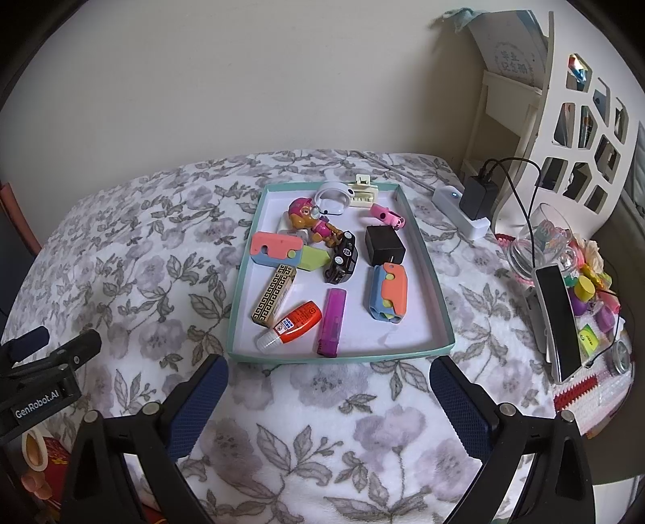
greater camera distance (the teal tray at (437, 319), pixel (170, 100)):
pixel (170, 100)
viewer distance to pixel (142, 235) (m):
0.375
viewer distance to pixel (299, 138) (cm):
53.1
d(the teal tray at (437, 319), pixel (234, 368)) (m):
0.232
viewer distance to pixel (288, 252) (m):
0.301
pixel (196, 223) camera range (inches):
15.1
